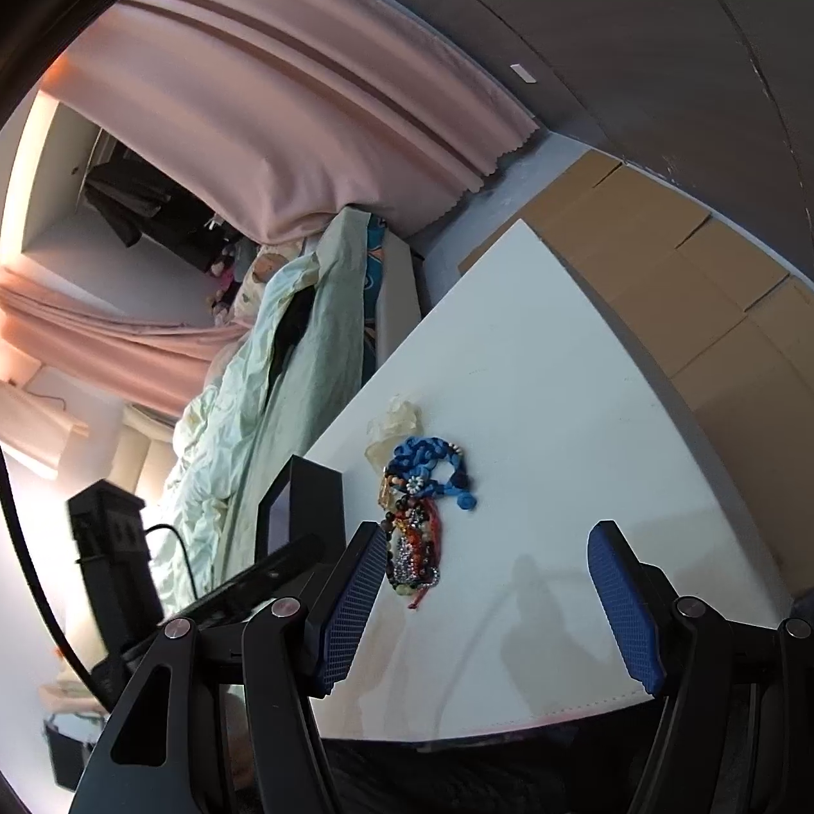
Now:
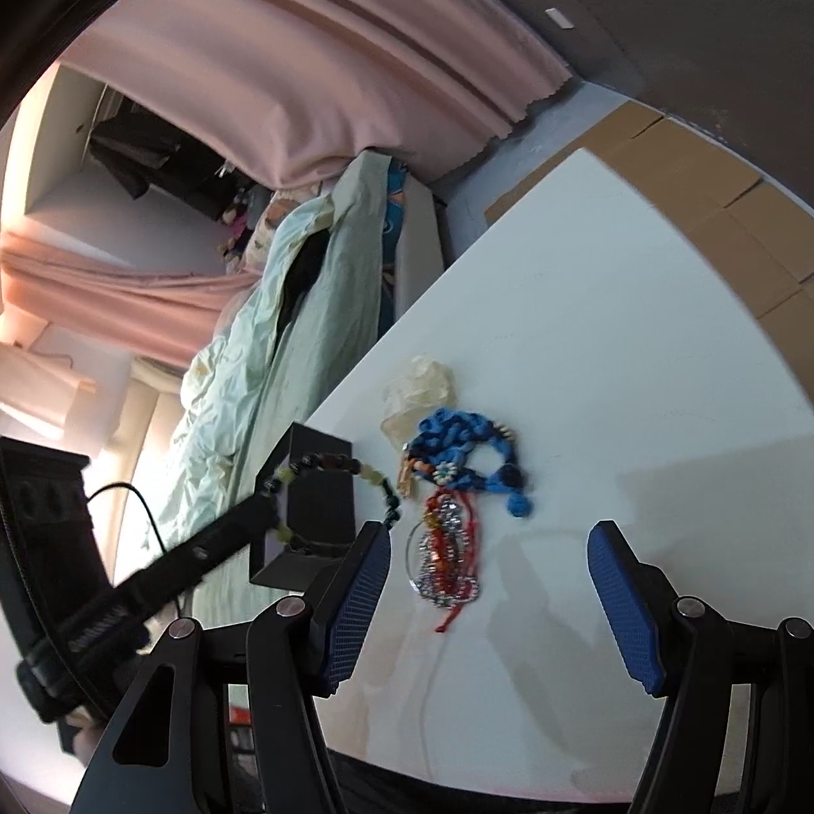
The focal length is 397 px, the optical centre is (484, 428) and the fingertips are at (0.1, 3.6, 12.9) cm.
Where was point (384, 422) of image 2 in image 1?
[367, 449]
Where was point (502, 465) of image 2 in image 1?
[454, 473]
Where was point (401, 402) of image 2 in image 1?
[381, 432]
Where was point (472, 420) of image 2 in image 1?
[433, 443]
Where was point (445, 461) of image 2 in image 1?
[414, 476]
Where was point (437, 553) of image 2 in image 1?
[408, 546]
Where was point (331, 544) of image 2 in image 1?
[324, 557]
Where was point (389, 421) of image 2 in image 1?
[371, 448]
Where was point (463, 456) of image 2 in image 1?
[428, 471]
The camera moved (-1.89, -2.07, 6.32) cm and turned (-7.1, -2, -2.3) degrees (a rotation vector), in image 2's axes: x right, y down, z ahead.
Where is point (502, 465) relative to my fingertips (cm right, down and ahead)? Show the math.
Match in image 1: (454, 473)
Lens distortion: small
Without the rotation = (454, 473) rotated by (7.1, 2, 2.3) degrees = (467, 423)
Shift in y = 423 - 465 = -42 px
Pixels from centre = 423 - 428 = -5 px
Depth = (focal length · move down - pixels from centre · move ahead) / shift = (397 · (-2.07) - (-5) · 6.32) / (-42) = (-821.79 - (-31.6)) / (-42) = -790.19 / (-42) = 18.8 cm
Right of the camera = (x - centre x) · depth / focal length = (502 - 484) · 18.8 / 397 = 0.9 cm
Down from the camera = (y - centre y) · depth / focal length = (465 - 428) · 18.8 / 397 = 1.8 cm
Offset = (right, down, depth) - fingertips = (0.9, 1.8, 18.8) - (0.1, 3.6, 12.9) = (0.8, -1.8, 5.9) cm
Between the fingers? no
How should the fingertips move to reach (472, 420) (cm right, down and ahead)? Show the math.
Match in image 1: (433, 443)
Lens distortion: small
Without the rotation = (433, 443) rotated by (7.1, 2, 2.3) degrees = (447, 392)
Shift in y = 392 - 420 = -28 px
Pixels from centre = 392 - 428 = -36 px
Depth = (focal length · move down - pixels from centre · move ahead) / shift = (397 · (-2.07) - (-36) · 6.32) / (-28) = (-821.79 - (-227.52)) / (-28) = -594.27 / (-28) = 21.2 cm
Right of the camera = (x - centre x) · depth / focal length = (472 - 484) · 21.2 / 397 = -0.6 cm
Down from the camera = (y - centre y) · depth / focal length = (420 - 428) · 21.2 / 397 = -0.4 cm
Offset = (right, down, depth) - fingertips = (-0.6, -0.4, 21.2) - (0.1, 3.6, 12.9) = (-0.7, -4.0, 8.3) cm
Between the fingers? no
